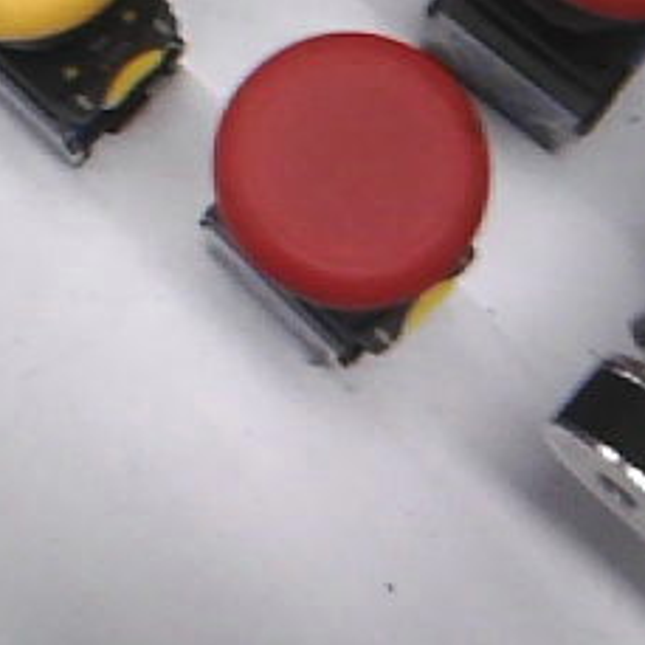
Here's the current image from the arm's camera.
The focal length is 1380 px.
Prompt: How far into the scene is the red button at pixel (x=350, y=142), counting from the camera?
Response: 18.6 cm.

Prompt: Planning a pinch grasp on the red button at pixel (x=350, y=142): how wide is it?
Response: 3.7 cm.

